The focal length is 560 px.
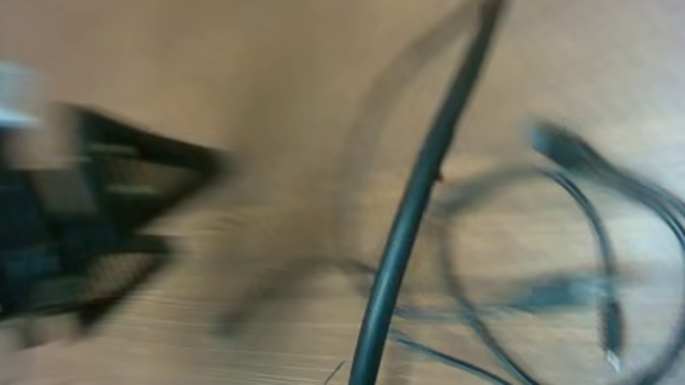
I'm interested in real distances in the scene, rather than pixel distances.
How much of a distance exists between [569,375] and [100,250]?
0.809 ft

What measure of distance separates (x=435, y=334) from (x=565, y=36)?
0.636ft

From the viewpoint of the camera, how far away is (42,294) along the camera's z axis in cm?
24.6

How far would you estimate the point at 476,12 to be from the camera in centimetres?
34.9

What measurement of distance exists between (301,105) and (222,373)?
239 millimetres

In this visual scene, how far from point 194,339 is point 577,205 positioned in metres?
0.36

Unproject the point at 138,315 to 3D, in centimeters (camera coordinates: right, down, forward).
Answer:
(-20.7, 12.5, 56.7)

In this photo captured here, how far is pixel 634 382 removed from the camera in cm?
27.5

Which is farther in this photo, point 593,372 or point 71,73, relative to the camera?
point 71,73

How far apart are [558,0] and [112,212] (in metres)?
0.26

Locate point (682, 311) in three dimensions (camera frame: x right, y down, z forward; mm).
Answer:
(168, 59, 265)

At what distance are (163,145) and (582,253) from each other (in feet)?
0.74

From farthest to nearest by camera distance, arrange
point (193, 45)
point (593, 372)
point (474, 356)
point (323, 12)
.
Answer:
1. point (193, 45)
2. point (323, 12)
3. point (474, 356)
4. point (593, 372)

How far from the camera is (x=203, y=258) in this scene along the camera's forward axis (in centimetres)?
50.5

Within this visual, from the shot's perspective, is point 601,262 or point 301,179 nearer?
point 601,262

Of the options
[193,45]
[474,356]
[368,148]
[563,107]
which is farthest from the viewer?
[193,45]

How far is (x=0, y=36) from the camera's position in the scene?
0.85 metres

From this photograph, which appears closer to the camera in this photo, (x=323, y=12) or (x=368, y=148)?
(x=368, y=148)

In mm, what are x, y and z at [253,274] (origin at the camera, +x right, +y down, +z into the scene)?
(-73, 68, 461)

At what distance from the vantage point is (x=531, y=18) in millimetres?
325

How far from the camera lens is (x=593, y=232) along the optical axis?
0.965 feet

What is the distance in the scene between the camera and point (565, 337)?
0.981 ft

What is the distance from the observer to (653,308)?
27.3cm
